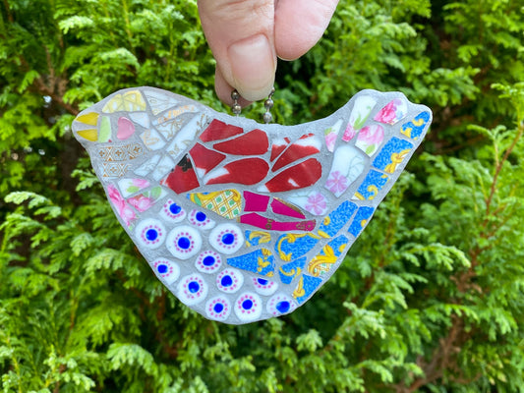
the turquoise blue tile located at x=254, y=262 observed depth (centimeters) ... 17.8
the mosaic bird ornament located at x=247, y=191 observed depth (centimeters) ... 17.6
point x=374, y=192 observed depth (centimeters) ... 17.4
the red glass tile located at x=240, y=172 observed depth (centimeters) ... 17.5
